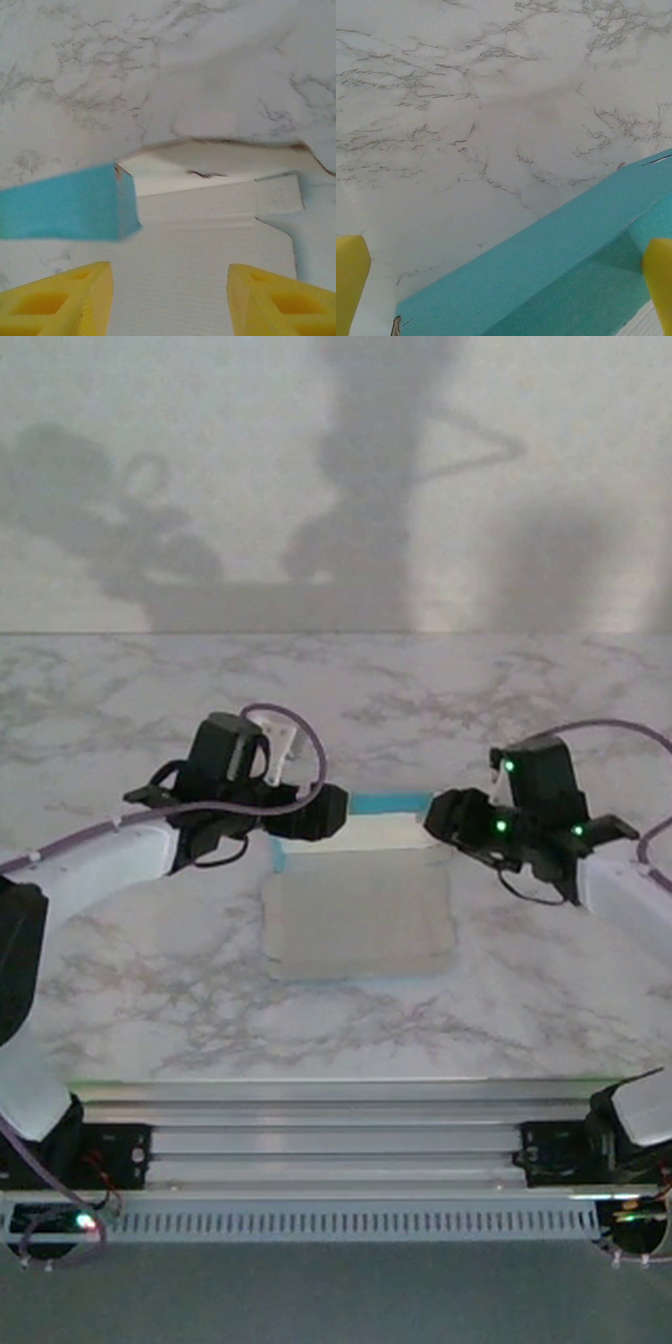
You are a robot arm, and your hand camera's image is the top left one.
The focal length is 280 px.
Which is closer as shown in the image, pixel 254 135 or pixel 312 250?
pixel 312 250

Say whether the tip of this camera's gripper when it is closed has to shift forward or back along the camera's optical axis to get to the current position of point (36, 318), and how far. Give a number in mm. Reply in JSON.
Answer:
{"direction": "back", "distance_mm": 35}

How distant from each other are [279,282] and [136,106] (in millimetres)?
226

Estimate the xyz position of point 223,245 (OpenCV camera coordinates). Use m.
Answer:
(0.042, 0.058, 0.205)

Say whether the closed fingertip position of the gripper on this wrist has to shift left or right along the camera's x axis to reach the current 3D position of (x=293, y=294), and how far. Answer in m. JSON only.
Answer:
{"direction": "right", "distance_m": 0.031}

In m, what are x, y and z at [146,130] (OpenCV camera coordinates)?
(-0.020, -0.035, 0.261)

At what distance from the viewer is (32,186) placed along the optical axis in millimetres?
128

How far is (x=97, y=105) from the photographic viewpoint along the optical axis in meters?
0.308

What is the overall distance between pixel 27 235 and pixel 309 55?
0.647 feet

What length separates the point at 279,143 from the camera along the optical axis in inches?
7.31

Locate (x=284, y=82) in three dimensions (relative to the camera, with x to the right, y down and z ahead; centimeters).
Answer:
(7.9, -5.8, 18.7)

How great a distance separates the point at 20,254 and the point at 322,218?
1.284 ft

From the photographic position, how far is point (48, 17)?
15.32 inches

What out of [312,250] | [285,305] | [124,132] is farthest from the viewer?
[124,132]

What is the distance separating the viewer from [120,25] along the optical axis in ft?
0.967

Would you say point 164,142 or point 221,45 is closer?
point 221,45

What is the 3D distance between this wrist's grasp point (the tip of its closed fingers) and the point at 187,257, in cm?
13.6

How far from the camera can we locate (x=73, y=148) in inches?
13.00

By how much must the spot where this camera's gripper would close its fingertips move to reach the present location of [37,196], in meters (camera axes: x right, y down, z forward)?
(-0.060, -0.024, 0.032)

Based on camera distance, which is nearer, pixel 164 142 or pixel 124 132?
pixel 164 142

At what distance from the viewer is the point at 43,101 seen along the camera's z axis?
38.2 cm

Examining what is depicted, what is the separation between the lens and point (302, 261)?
0.173 m

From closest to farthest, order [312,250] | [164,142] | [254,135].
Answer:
[312,250], [254,135], [164,142]

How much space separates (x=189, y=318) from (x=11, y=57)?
476 millimetres

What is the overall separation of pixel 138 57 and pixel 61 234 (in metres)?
0.213

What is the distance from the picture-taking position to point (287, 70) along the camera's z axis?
0.186 metres

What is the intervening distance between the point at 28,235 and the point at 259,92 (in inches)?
6.75
